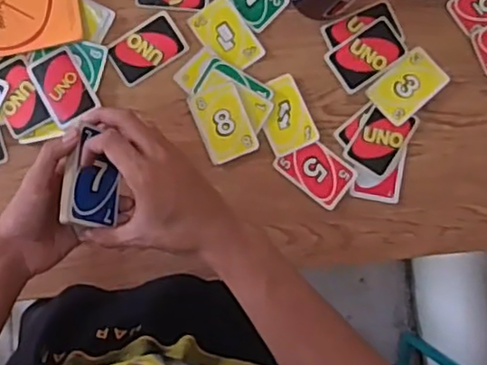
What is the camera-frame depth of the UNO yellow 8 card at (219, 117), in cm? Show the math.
Edges: (208, 85), (237, 158)
Actual size parallel to the image plane ~ 9.0 cm
Size in pixels = sqrt((237 - 208)**2 + (158 - 85)**2) = 79 px
Focal length ~ 630 px
Distance = focal length * actual size / size in pixels = 630 * 9.0 / 79 = 71.8 cm
